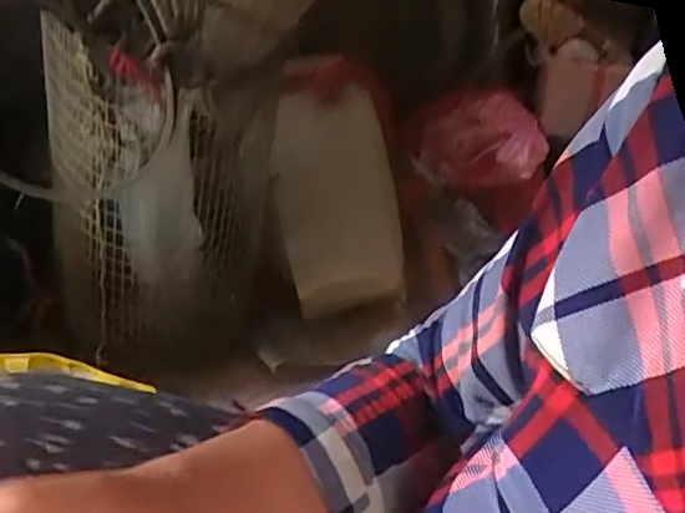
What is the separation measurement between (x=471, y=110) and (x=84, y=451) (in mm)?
1124

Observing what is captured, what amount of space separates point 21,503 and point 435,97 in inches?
54.92

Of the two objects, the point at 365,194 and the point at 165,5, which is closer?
the point at 165,5

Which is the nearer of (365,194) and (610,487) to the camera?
(610,487)

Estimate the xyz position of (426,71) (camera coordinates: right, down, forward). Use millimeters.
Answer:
(179, -394, 1495)

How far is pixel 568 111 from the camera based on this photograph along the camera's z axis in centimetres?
138.4

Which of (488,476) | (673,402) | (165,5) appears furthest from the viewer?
(165,5)

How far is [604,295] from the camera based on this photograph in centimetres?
26.6

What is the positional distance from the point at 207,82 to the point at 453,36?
997 millimetres

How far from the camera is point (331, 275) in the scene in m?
1.146

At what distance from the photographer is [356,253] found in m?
1.209

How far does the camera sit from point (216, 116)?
29.29 inches

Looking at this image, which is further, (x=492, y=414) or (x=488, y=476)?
(x=492, y=414)

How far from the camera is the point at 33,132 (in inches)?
35.92

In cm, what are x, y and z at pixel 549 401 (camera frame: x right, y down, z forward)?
(8.3, 5.8, 28.2)

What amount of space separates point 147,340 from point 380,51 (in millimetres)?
695

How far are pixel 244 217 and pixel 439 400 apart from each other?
597mm

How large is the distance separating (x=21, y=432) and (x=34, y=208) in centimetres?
43.6

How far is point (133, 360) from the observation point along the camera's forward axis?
101.8cm

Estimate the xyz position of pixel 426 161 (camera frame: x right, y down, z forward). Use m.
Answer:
(0.167, -0.189, 1.395)

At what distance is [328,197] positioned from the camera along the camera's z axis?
1.124m

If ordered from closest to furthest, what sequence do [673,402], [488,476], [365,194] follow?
1. [673,402]
2. [488,476]
3. [365,194]

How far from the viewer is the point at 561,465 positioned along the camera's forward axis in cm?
27.9
